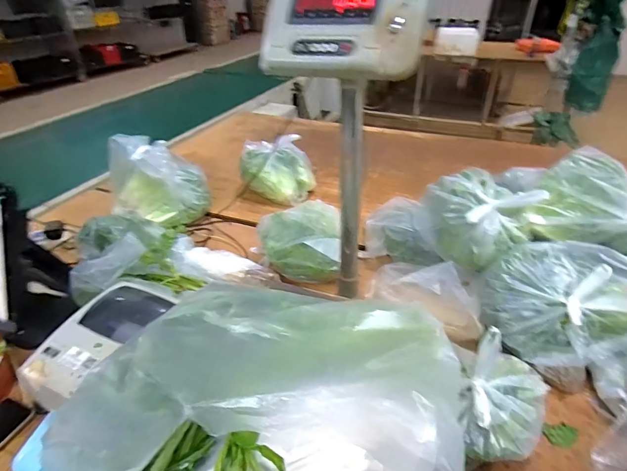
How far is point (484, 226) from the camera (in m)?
0.776
